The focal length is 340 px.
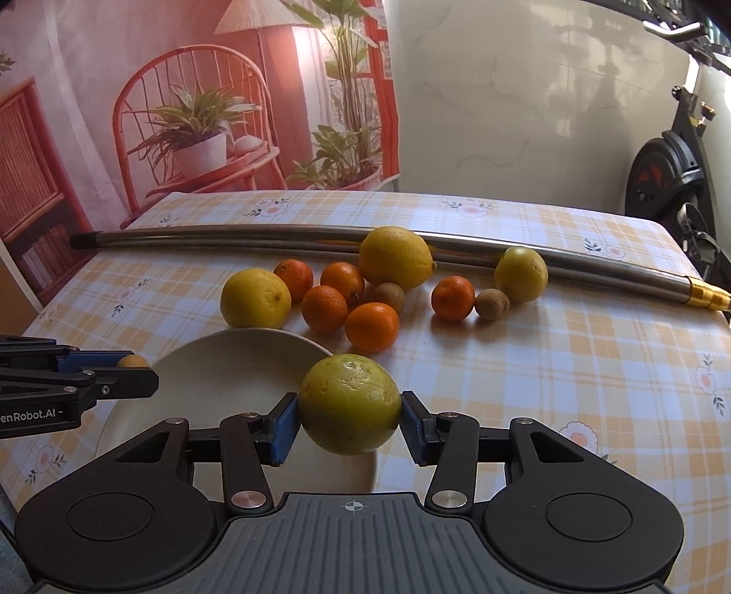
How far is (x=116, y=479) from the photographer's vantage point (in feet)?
0.18

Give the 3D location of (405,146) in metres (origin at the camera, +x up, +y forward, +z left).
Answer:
(0.694, 1.238, -0.218)

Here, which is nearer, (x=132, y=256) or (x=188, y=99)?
(x=132, y=256)

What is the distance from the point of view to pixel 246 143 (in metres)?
0.76

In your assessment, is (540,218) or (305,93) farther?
(305,93)

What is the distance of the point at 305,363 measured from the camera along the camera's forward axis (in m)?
0.23

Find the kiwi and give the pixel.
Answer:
[133, 362]

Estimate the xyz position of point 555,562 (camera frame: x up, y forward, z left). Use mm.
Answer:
(-38, 36, -32)

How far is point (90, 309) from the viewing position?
1.153 feet

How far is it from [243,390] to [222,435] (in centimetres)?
16.2

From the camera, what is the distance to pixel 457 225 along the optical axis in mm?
369

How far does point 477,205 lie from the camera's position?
0.41 m

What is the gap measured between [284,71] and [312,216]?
606 mm

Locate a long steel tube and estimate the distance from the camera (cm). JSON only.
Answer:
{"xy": [457, 249], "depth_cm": 29.9}

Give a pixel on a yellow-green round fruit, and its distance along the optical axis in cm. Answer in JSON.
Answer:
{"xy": [351, 405], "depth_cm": 11.8}

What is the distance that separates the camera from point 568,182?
111.9 centimetres

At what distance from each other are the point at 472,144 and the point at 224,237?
1.17m

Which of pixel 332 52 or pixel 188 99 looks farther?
pixel 332 52

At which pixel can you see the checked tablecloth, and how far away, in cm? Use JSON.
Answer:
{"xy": [571, 366], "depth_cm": 21.6}

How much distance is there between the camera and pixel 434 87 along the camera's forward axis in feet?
3.41

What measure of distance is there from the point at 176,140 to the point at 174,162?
0.177ft
